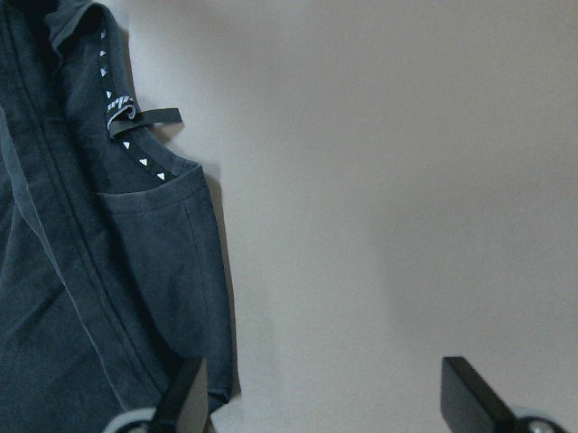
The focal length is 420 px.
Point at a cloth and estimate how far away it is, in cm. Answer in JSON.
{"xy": [113, 289], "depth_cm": 29.5}
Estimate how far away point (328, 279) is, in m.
0.274
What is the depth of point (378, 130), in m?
0.299
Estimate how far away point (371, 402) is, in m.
0.246
